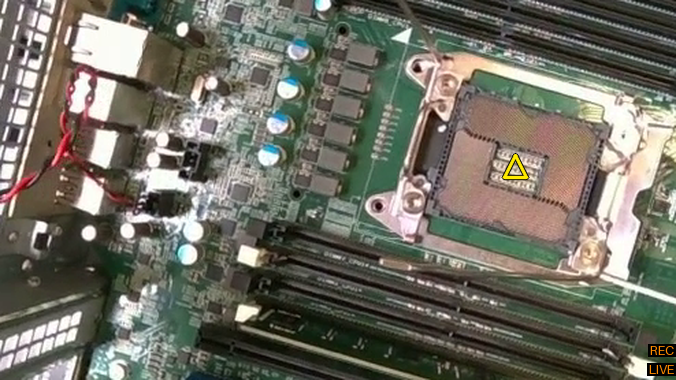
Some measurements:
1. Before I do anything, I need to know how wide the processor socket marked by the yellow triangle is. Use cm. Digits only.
5.8
